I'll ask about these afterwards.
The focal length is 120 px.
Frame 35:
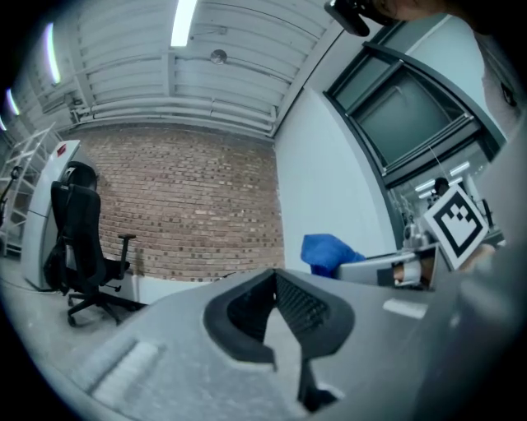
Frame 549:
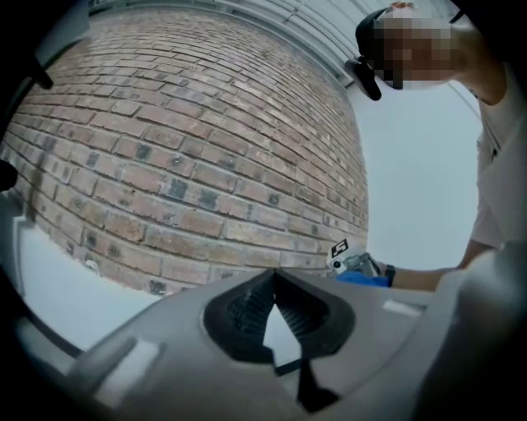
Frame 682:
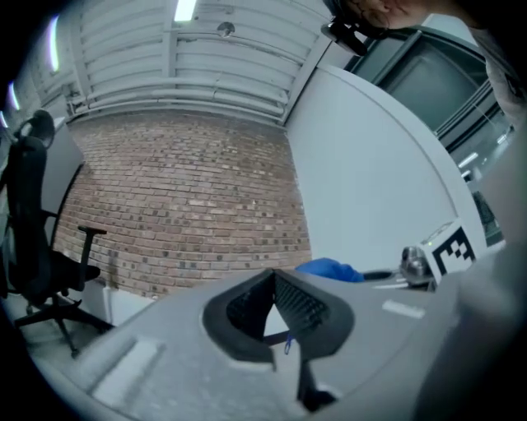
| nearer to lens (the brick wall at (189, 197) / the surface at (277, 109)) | the brick wall at (189, 197) |
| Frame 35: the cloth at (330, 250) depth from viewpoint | 0.15m |
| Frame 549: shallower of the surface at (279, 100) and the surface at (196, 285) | the surface at (196, 285) |
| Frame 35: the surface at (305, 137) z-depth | 1.27m |
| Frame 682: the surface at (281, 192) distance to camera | 1.22m |
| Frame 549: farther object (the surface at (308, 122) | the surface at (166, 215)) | the surface at (308, 122) |
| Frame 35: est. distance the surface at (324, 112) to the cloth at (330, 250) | 1.45m |
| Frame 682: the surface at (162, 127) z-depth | 0.92m |
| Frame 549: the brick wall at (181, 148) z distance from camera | 0.25m |
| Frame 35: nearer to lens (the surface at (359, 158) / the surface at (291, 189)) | the surface at (359, 158) |
